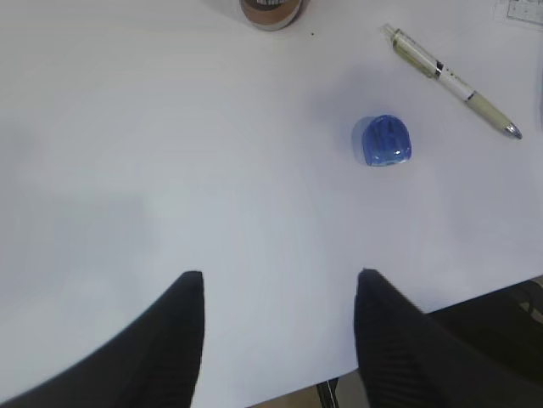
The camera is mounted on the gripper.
What's the range from the camera to the surface at (481, 269)? Reply in plain English.
About 347 mm.
How far does the camera sit from the surface at (428, 312)? Reply in plain English.
It's about 345 mm away.
closer one? the surface at (393, 70) / the surface at (433, 325)
Reply in plain English.
The surface at (433, 325) is nearer the lens.
Estimate the camera's range to the surface at (352, 84). Reply in plain English.
Looks like 366 mm.
Camera distance of the surface at (453, 207)? Reply in plain English.
Looks like 353 mm.
What's the camera's distance to the surface at (473, 286)? Reply in plain English.
Roughly 346 mm from the viewpoint.
